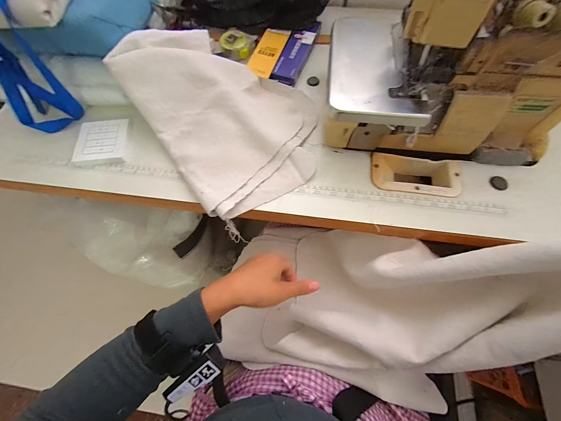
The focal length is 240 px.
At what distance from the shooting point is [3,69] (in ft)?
1.286

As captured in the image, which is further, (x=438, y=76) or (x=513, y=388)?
(x=513, y=388)

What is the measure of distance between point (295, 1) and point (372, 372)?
67.3 cm

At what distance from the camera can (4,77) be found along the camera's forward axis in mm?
400

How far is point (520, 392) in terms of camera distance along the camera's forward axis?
0.426 metres

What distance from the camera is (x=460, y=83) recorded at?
31.6cm

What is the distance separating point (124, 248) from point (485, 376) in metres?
0.902

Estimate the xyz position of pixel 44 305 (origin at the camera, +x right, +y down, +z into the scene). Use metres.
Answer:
(-1.429, 0.574, 1.457)

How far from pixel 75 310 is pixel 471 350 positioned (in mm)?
2061

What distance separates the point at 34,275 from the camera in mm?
1399

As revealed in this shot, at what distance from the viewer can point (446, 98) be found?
32.9 centimetres

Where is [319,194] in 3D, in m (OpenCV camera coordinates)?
(0.062, -0.026, 0.384)

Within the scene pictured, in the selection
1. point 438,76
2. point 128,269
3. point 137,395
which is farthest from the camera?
point 128,269

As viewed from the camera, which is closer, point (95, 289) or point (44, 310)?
point (44, 310)

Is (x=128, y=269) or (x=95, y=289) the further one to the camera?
(x=95, y=289)

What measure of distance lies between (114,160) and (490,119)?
22.79 inches

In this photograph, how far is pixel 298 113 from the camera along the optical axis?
0.437m

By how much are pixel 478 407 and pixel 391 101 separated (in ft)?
2.221

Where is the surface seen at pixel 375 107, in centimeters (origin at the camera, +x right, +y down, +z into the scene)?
(12.5, -13.6, 31.8)

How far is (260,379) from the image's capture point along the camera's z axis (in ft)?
1.120

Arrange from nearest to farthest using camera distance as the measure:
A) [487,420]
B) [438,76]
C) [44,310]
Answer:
[438,76], [487,420], [44,310]

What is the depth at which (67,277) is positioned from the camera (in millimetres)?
1561

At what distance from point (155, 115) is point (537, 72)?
0.535 m
